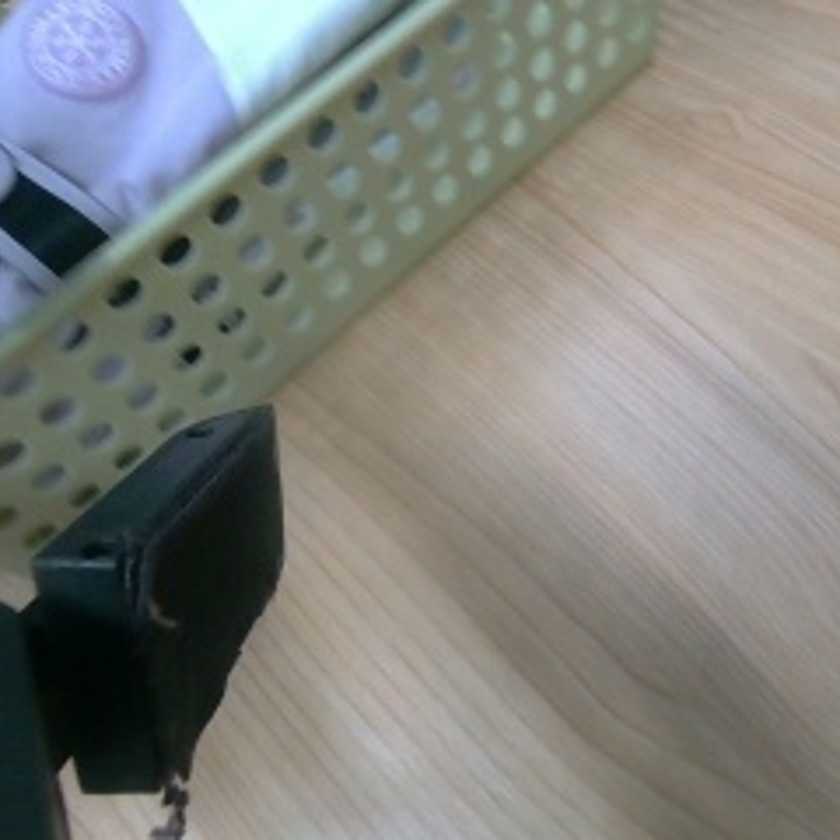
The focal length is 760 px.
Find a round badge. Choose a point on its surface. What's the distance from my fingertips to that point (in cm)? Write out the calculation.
Where the fingertips would meet: pixel (552, 463), depth: about 11.2 cm
Round badge: pixel (82, 43), depth: about 20.5 cm
Forward = object depth - fingertip depth = 20.5 - 11.2 = 9.3 cm
Right of the fingertips: about -12.0 cm
Down from the fingertips: about -10.8 cm
Total distance = sqrt(forward^2 + right^2 + down^2) = sqrt(9.3^2 + (-12.0)^2 + (-10.8)^2) = 18.6 cm
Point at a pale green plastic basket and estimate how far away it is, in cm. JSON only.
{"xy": [180, 323], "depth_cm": 19.3}
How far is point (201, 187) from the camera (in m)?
0.169
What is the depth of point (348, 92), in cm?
18.2
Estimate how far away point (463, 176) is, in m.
0.238
